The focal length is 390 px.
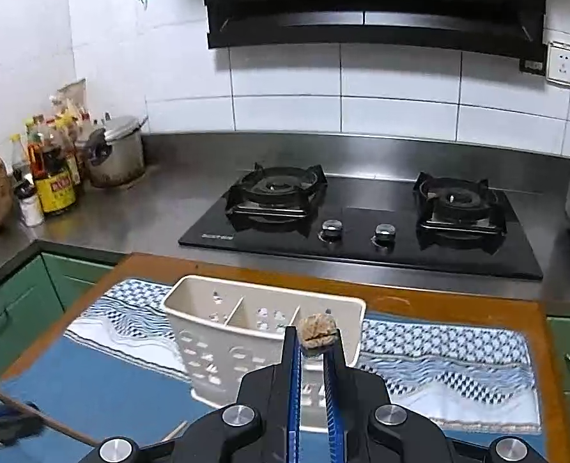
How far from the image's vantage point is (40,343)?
0.533m

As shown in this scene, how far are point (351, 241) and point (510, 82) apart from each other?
631 mm

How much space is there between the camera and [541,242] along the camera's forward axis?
2.398 feet

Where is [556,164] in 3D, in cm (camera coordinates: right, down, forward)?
(75.7, -19.4, 90.5)

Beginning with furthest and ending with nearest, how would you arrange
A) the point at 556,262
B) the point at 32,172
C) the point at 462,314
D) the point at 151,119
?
the point at 151,119 → the point at 32,172 → the point at 556,262 → the point at 462,314

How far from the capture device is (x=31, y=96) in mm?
1070

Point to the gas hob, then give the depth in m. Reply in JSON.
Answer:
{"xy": [358, 222], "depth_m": 0.856}

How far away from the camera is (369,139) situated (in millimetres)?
1049

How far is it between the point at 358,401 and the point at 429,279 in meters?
0.622

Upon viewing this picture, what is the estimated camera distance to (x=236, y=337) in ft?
1.121

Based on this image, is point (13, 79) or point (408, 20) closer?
point (408, 20)

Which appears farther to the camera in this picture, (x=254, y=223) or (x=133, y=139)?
(x=133, y=139)

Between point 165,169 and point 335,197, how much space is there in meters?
0.601

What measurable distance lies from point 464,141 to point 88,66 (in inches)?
50.29

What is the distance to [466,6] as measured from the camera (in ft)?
2.550

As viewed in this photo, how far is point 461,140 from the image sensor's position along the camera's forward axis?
99.4 cm

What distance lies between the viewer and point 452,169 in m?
1.013

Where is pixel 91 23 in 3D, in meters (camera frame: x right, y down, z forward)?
(-0.694, -0.735, 1.132)
